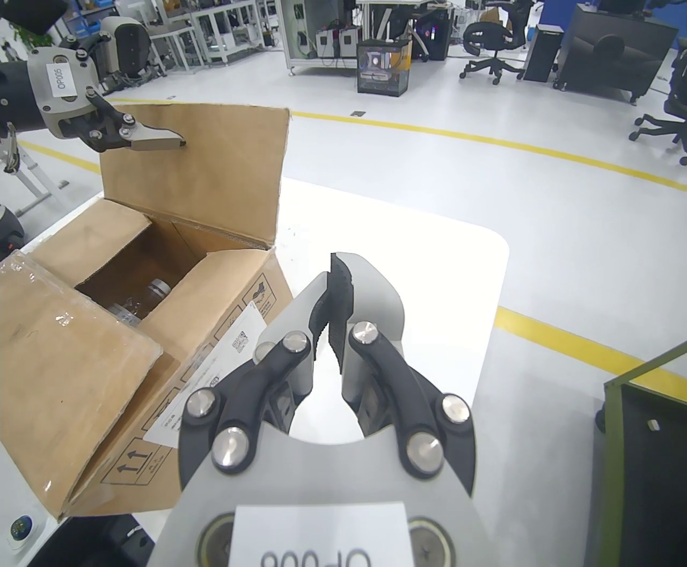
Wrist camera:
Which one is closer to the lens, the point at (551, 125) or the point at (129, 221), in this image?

point at (129, 221)

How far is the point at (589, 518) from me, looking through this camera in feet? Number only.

1.9

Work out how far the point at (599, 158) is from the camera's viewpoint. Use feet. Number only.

5.2

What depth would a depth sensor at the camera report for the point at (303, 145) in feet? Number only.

6.6

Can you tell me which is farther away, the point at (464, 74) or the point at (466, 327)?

point at (464, 74)

